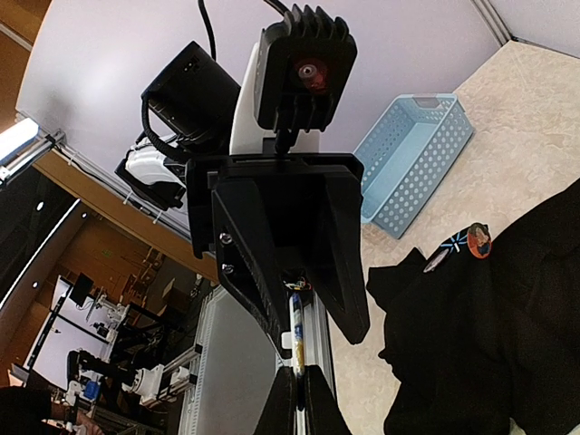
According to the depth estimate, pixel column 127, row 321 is 2.919 m from the camera.
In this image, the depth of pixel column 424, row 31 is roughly 0.587 m.
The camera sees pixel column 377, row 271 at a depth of 0.496 m.
